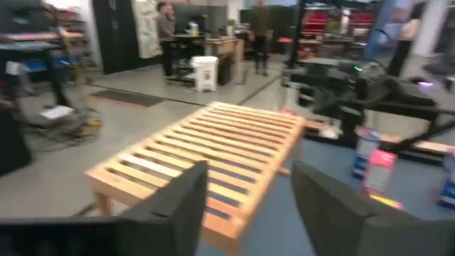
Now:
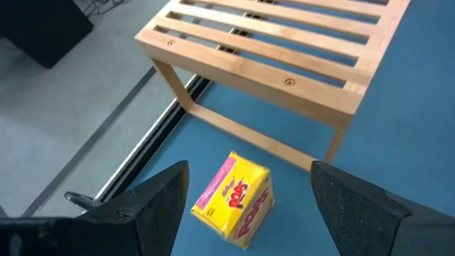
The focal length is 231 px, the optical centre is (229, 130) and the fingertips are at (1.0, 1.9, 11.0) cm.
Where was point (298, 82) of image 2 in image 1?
[208, 217]
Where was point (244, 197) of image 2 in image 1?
out of view
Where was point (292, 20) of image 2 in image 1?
[213, 179]
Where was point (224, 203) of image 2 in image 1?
out of view
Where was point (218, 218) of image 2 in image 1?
out of view
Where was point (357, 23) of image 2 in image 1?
[245, 183]
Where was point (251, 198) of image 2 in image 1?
out of view
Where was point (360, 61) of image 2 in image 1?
[243, 205]
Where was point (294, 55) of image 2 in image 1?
[209, 200]
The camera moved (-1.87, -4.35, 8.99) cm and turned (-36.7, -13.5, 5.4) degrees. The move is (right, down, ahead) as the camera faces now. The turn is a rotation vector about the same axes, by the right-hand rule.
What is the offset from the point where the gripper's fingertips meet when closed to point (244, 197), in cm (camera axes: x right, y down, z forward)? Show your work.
Match in image 1: out of view, so can't triangulate
Depth: about 19.7 cm
Right of the camera = (x - centre x) * depth / focal length = (244 - 229) * 19.7 / 231 = 1.3 cm
Down from the camera = (y - centre y) * depth / focal length = (197 - 130) * 19.7 / 231 = 5.7 cm
Offset = (right, down, depth) - fingertips = (1.3, 5.7, 19.7) - (1.0, 1.9, 11.0) = (0.3, 3.8, 8.7) cm
Would closing now pinch that exact spot? no
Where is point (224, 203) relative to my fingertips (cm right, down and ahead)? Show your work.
Match in image 1: out of view, so can't triangulate
Depth: about 19.7 cm
Right of the camera = (x - centre x) * depth / focal length = (224 - 229) * 19.7 / 231 = -0.4 cm
Down from the camera = (y - centre y) * depth / focal length = (203 - 130) * 19.7 / 231 = 6.2 cm
Offset = (right, down, depth) - fingertips = (-0.4, 6.2, 19.7) - (1.0, 1.9, 11.0) = (-1.4, 4.3, 8.7) cm
Would closing now pinch that exact spot? no
